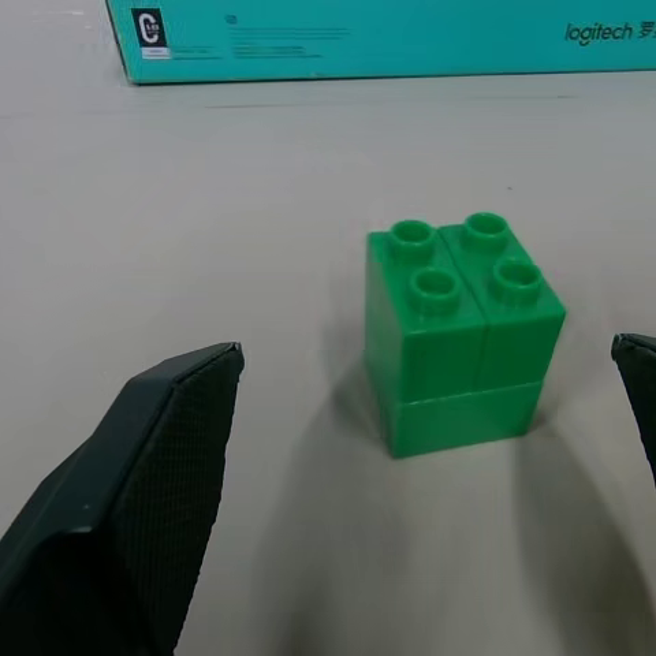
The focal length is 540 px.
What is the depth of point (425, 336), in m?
0.091
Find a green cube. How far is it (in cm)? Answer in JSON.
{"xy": [459, 338], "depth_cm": 9.2}
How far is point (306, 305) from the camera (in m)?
0.137
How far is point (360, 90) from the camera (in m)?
0.255
